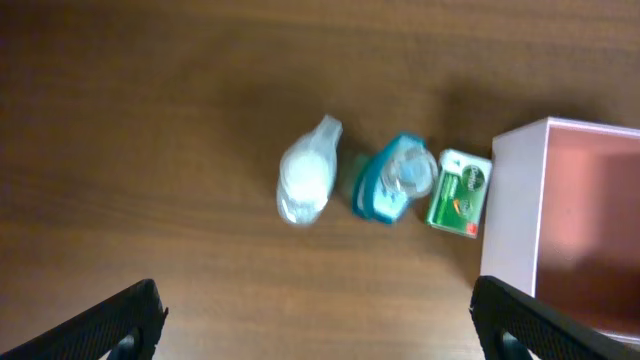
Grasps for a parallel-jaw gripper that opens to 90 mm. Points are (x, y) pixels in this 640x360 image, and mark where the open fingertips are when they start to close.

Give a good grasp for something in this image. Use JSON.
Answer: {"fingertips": [[268, 168], [344, 189]]}

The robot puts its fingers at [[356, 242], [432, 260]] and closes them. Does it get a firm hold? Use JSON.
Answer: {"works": false, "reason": "misses"}

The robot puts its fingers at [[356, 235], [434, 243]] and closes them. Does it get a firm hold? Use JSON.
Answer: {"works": false, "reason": "misses"}

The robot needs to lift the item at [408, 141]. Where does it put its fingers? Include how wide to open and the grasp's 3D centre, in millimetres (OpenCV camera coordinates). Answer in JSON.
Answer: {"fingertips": [[367, 166], [436, 188]], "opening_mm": 55, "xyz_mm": [61, -2, 245]}

